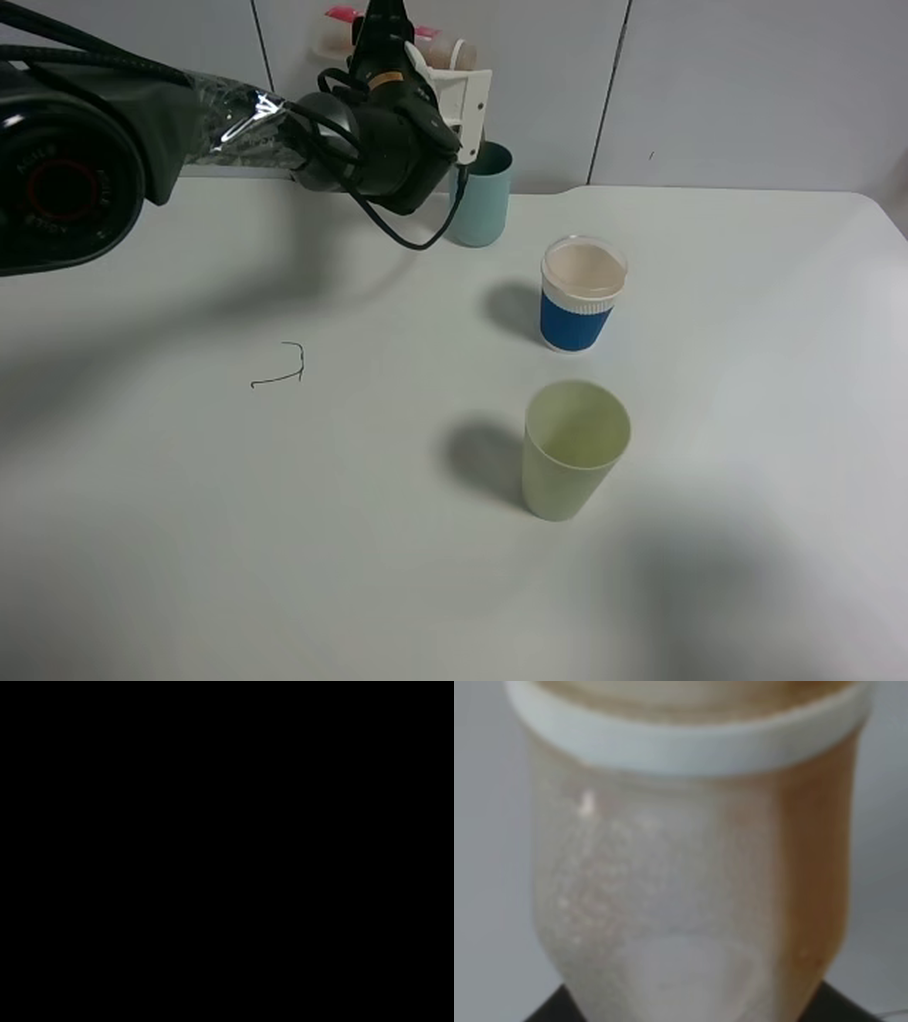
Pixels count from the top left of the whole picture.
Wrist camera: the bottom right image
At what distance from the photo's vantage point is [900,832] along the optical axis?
19.8cm

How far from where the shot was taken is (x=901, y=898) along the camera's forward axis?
20.2 cm

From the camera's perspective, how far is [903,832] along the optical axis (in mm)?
198
